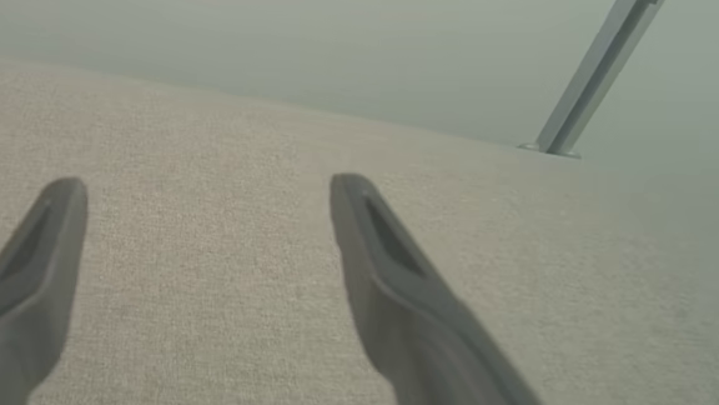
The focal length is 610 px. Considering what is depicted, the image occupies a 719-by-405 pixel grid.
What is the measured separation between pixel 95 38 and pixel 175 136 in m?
0.414

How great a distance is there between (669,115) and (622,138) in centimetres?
7.2

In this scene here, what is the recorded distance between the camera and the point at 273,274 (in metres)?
0.315

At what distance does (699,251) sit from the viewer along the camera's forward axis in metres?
0.517

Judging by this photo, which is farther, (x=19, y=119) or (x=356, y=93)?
(x=356, y=93)

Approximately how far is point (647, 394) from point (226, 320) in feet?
0.715

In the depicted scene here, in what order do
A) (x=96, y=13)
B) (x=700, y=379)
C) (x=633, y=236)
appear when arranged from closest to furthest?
(x=700, y=379)
(x=633, y=236)
(x=96, y=13)

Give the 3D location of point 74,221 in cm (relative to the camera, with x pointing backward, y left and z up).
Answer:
(-8.7, 4.3, -0.3)

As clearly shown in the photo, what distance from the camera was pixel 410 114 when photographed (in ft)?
2.919

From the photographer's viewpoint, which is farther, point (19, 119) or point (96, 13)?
point (96, 13)

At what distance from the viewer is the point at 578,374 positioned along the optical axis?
342mm

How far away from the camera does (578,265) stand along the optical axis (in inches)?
16.95

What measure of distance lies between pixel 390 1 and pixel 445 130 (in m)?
0.217

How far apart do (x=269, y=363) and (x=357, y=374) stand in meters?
0.041

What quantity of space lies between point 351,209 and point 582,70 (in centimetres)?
90.3

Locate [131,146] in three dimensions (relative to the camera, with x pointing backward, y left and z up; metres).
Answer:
(-0.361, 0.140, 0.034)

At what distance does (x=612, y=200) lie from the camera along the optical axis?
549 millimetres

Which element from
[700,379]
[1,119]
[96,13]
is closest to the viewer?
[1,119]

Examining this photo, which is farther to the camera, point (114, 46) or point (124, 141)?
point (114, 46)

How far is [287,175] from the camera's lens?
395 millimetres

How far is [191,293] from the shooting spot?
28.2cm

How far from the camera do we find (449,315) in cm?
8.0

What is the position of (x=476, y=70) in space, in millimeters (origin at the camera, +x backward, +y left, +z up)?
(-876, -156, 180)
